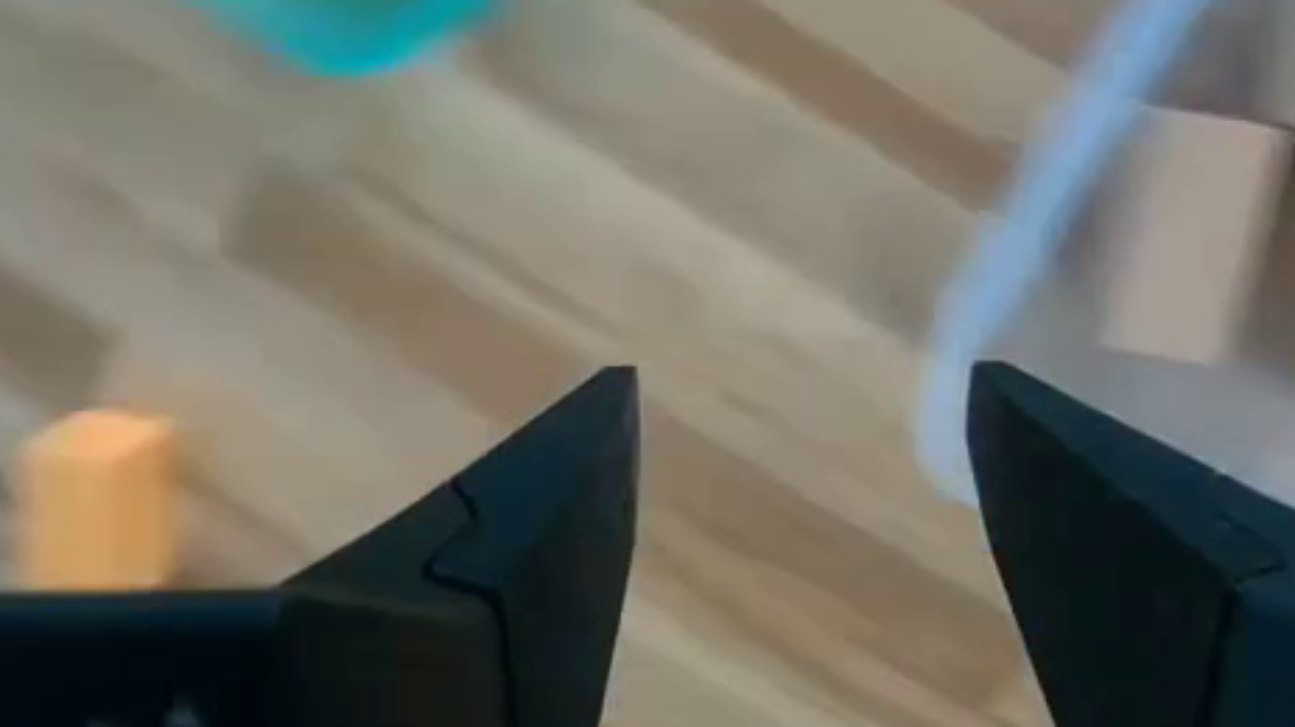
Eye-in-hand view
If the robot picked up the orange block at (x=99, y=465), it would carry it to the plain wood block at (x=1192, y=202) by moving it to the right in the frame.
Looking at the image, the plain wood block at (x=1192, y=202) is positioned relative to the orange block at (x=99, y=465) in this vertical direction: up.
